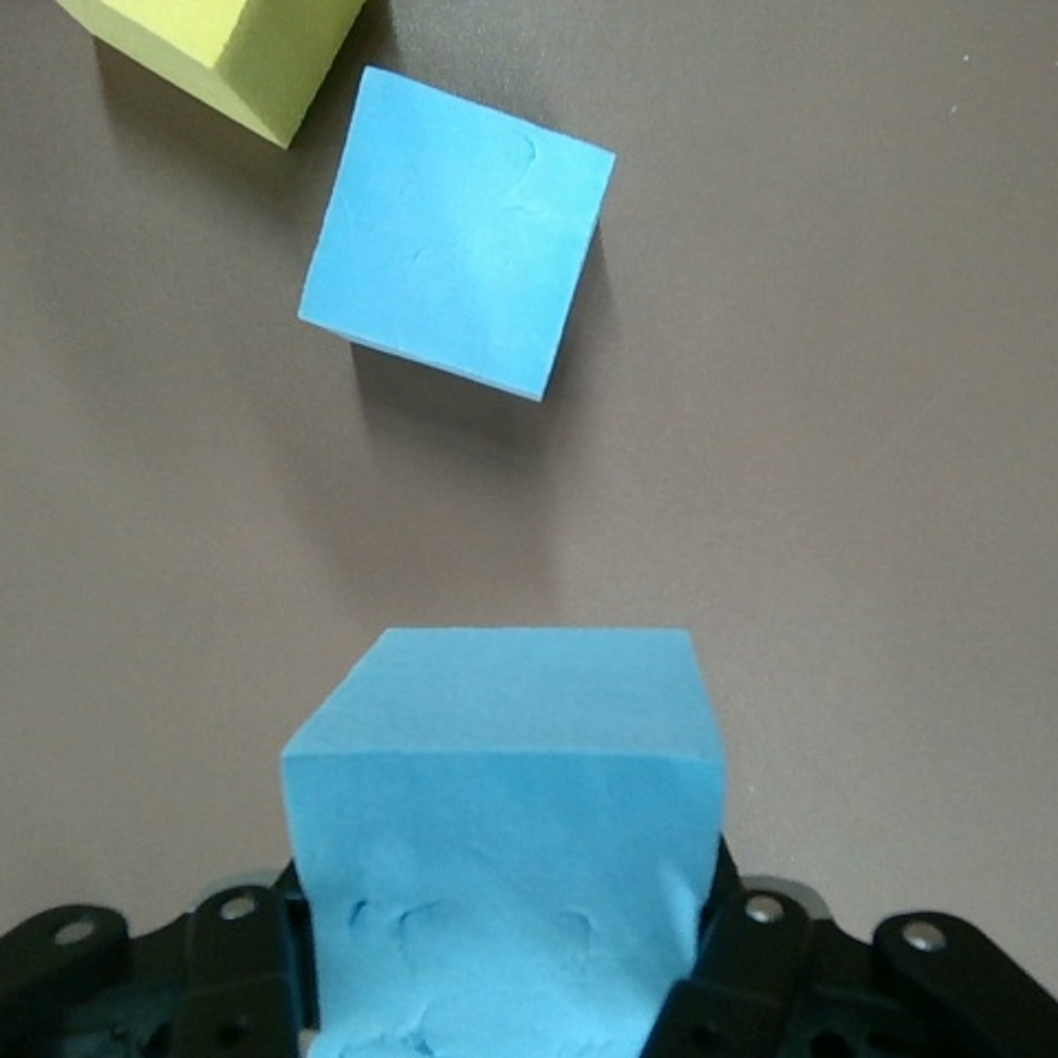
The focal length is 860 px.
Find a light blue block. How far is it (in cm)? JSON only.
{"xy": [466, 208], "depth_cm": 19.8}
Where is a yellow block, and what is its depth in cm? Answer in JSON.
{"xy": [254, 56], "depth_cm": 20.3}
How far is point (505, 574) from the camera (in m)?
0.270
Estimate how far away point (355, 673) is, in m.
0.142
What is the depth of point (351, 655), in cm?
27.1
